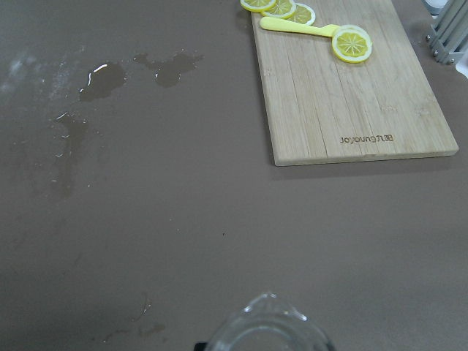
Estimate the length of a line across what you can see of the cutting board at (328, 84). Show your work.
Physical span: about 24.0 cm
Endpoints: (264, 94), (422, 71)
Span in the image = sqrt((422 - 264)^2 + (94 - 71)^2) = 160 px
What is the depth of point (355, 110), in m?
0.46
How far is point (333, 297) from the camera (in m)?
0.36
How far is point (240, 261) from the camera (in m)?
0.37
